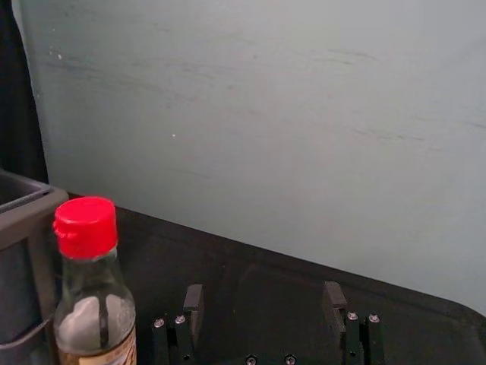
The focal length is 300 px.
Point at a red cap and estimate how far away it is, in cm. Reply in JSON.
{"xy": [85, 222], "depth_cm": 14.7}
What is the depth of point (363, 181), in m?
0.67
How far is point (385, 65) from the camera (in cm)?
57.1
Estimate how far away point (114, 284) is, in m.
0.17
